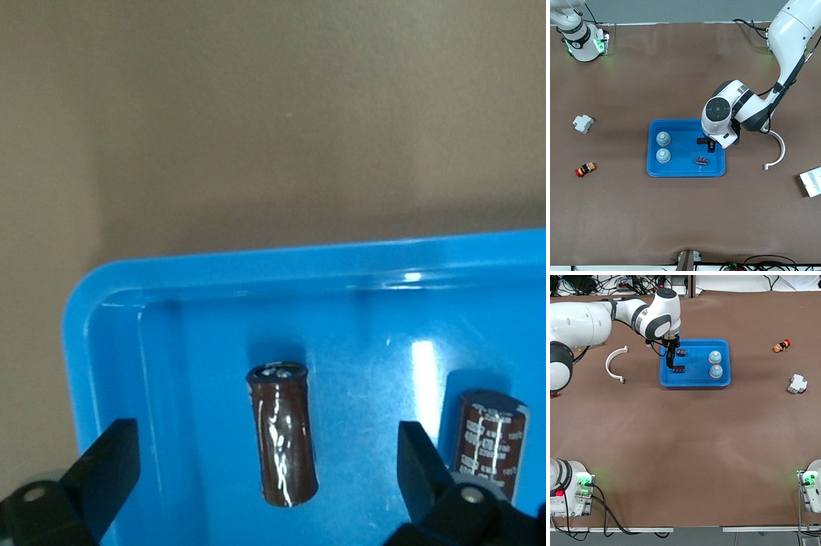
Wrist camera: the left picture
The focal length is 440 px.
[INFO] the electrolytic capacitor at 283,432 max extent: 6.7 centimeters
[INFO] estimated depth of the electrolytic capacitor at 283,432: 20.2 centimeters
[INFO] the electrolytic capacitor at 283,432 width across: 2.5 centimeters
